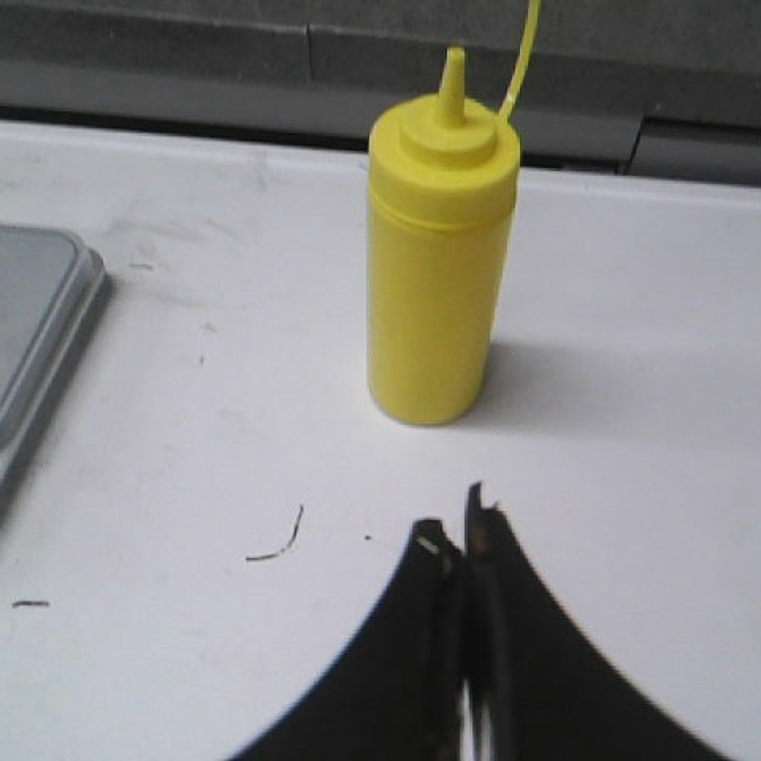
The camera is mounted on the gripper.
[request] I need the bottle at the scale at pixel (24, 289). Do I move it left or right in the picture?
[reply] left
[request] With respect to the picture, does the bottle head down or up to reach the scale at pixel (24, 289)?
[reply] down
